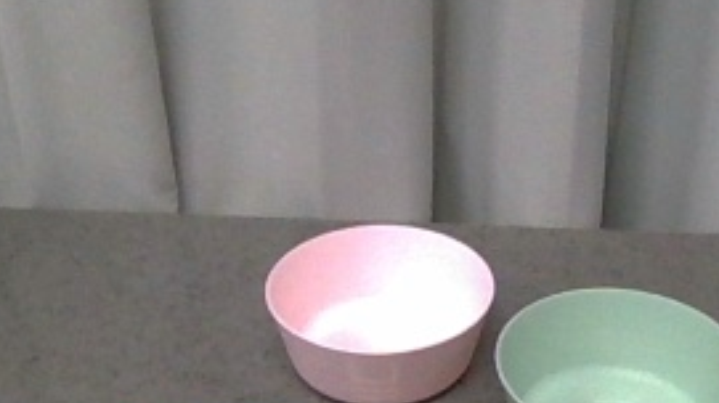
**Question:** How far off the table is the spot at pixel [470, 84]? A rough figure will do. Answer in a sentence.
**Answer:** Its height is 0.09 m.

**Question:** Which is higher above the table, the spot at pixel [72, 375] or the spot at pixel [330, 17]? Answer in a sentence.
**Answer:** The spot at pixel [330, 17] is higher.

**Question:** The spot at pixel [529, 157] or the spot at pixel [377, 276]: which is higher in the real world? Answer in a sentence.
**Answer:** The spot at pixel [529, 157] is higher.

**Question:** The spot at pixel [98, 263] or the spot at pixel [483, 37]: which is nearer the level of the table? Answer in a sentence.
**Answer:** The spot at pixel [98, 263] is lower.

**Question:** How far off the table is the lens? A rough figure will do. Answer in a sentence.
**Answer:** It's 0.35 m up.

